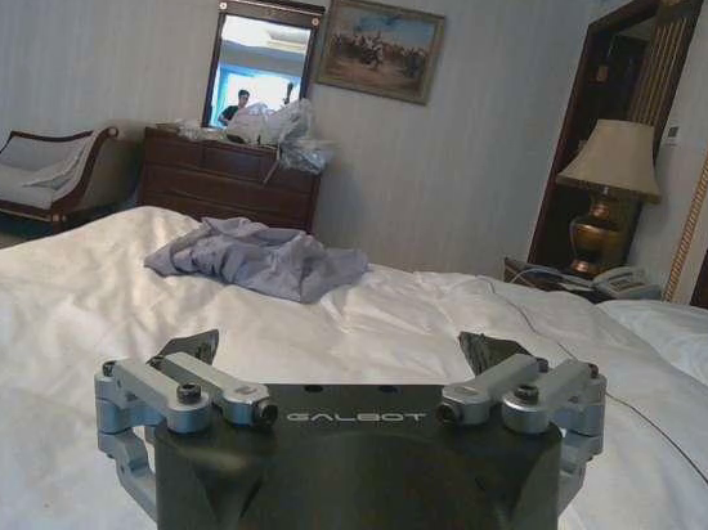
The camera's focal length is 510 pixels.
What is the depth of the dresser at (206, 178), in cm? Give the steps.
True span ≈ 112.8 cm
Edges: (143, 167), (315, 197)
Span in the image = sqrt((315 - 143)^2 + (197 - 167)^2) = 175 px
Distance from the camera = focal length * true span / span in the image = 510 * 112.8 / 175 = 328.7 cm
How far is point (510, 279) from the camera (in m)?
2.338
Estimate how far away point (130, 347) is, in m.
0.743
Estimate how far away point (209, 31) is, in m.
3.597
